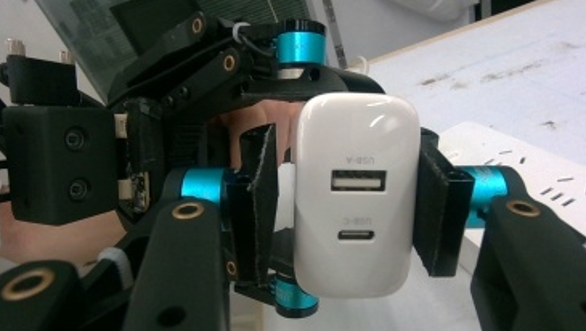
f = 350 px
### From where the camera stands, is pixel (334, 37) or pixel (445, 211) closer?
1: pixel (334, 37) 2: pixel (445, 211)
2

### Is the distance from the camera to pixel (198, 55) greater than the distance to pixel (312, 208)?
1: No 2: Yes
2

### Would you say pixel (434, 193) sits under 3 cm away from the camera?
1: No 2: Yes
1

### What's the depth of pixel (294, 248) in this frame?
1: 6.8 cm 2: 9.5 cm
2

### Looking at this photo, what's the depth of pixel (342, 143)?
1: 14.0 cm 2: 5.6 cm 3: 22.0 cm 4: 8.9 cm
4

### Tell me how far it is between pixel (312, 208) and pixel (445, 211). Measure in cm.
3.3 cm

